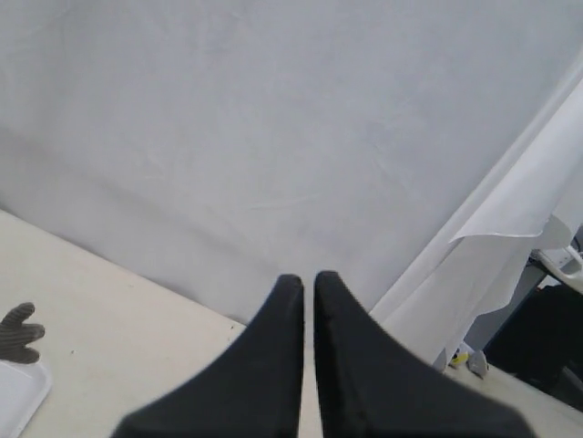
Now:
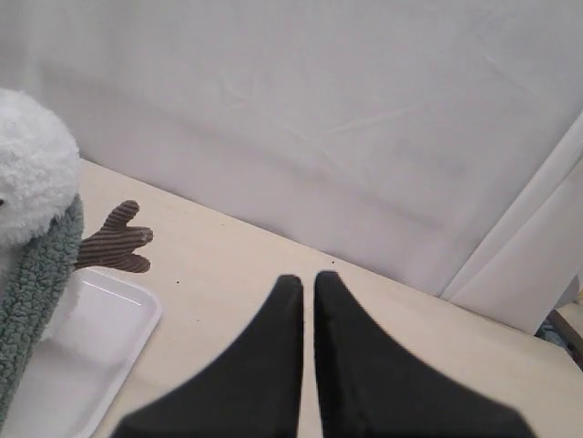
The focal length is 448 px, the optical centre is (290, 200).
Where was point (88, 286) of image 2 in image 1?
out of view
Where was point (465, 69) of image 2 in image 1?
[361, 171]
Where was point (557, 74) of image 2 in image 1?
[435, 184]
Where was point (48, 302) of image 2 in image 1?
out of view
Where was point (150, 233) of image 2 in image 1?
[43, 330]
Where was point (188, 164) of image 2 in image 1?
[105, 224]
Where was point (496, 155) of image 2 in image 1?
[384, 244]
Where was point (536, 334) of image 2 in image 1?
hidden
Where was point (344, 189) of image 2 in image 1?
[251, 260]
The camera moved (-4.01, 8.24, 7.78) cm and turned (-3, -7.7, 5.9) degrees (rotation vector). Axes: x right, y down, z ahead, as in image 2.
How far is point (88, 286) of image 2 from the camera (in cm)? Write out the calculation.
Same point in image 1: out of view, so can't triangulate
Depth by eye: about 45.0 cm
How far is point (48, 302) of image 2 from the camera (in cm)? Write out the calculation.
Same point in image 1: out of view, so can't triangulate
Depth by eye: about 28.7 cm
